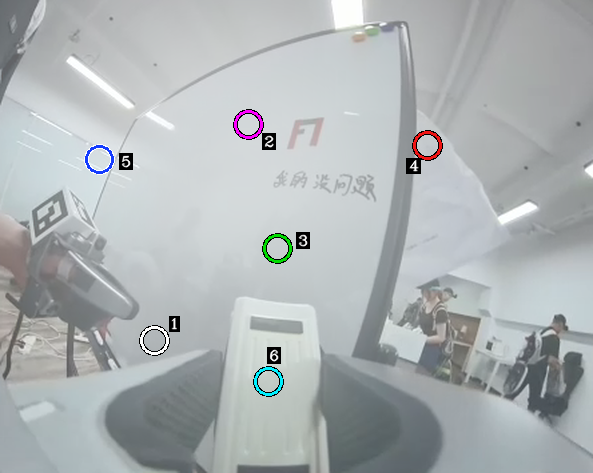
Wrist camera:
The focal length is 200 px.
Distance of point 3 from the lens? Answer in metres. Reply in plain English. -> The depth is 0.255 meters.
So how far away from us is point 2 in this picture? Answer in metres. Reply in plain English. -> The camera is 0.350 meters from point 2.
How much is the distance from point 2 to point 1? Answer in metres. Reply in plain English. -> Best guess: 0.451 meters.
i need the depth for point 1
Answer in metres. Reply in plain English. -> It's about 0.296 meters away.
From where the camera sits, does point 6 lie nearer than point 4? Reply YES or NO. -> YES
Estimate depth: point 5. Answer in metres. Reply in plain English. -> It's 2.587 meters away.
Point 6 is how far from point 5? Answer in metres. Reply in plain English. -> Straight line: 4.601 meters.
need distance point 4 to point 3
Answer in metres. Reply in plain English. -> 0.242 meters or so.
